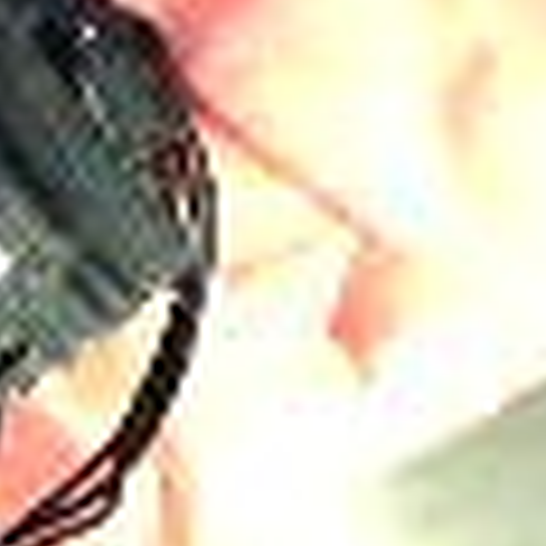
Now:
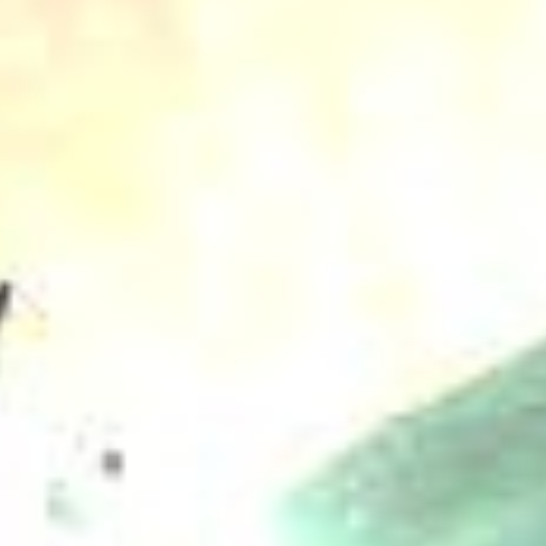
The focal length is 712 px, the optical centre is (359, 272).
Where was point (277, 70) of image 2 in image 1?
[422, 129]
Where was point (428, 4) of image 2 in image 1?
[527, 77]
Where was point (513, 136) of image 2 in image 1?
out of view
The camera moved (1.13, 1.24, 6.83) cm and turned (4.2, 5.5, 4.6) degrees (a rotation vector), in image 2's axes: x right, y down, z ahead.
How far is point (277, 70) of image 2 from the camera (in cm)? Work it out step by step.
Same point in image 1: (422, 129)
Lens distortion: small
With the camera's turn undone = (422, 129) rotated by (-4.2, -5.5, -4.6) degrees = (344, 181)
Shift in y = 181 - 70 = 111 px
Pixels from centre = 181 - 272 = -91 px
Depth = (focal length * move down - pixels from centre * move ahead) / shift = (712 * 1.24 - (-91) * 6.83) / 111 = (882.88 - (-621.53)) / 111 = 1504.41 / 111 = 13.6 cm
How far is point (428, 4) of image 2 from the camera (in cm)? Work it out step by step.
Same point in image 1: (527, 77)
Lens distortion: too large to triangulate
Estimated depth: about 15.6 cm
